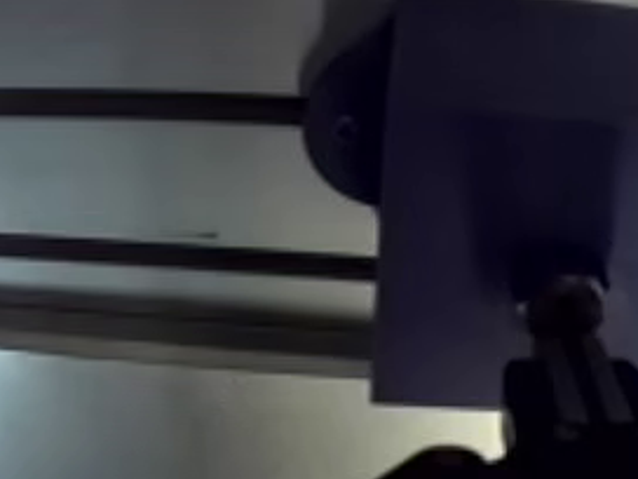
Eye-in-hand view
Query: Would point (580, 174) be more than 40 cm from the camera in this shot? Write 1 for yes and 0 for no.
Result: 0
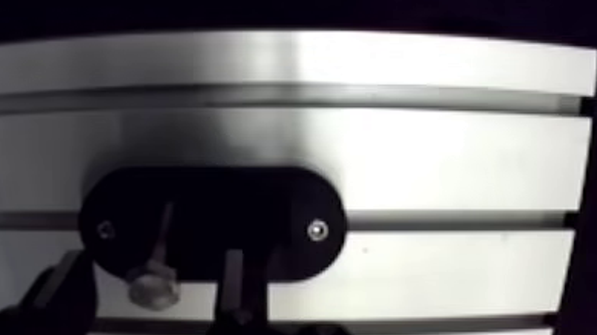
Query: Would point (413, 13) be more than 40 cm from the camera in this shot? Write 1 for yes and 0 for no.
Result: 0
